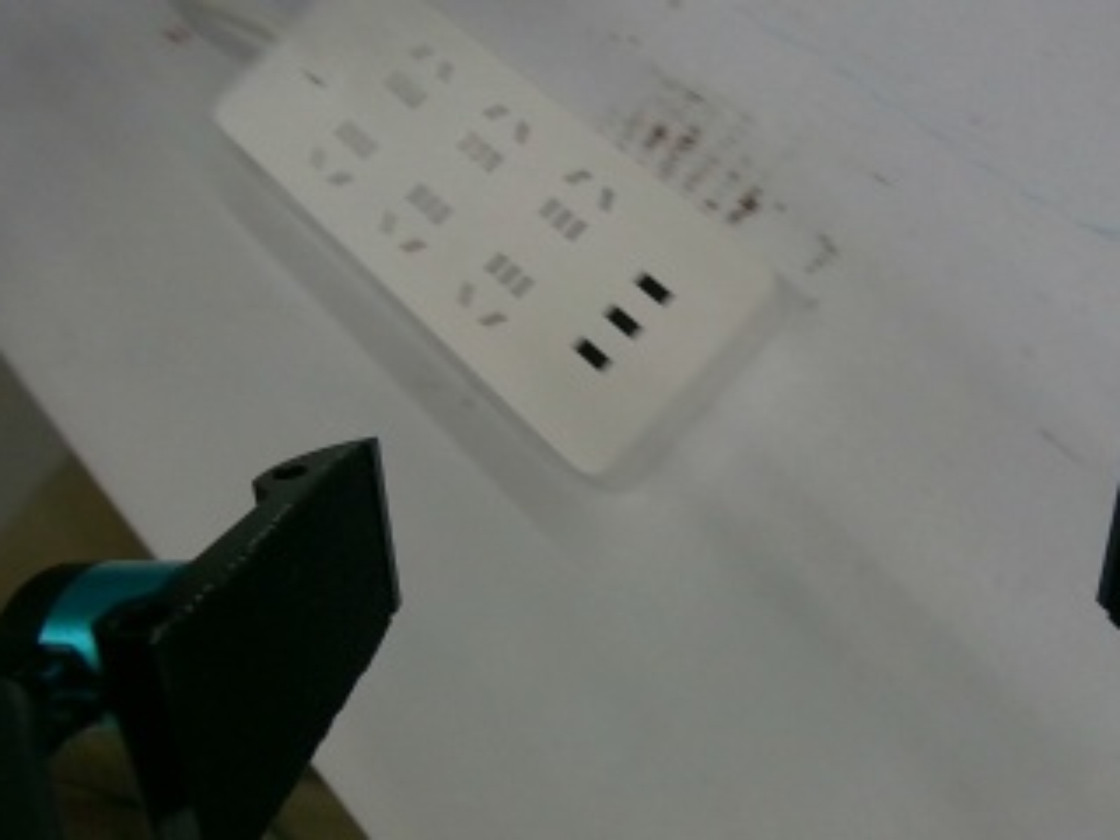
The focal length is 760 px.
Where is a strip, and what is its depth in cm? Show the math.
Location: (502, 246)
Endpoints: (404, 310), (579, 119)
Size in pixels = √((579 - 404)² + (310 - 119)²) = 259 px
Actual size ≈ 8.7 cm
Depth = focal length · actual size / size in pixels = 760 · 8.7 / 259 = 25.5 cm
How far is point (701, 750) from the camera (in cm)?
22.7
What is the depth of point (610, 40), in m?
0.296
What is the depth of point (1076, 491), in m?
0.226
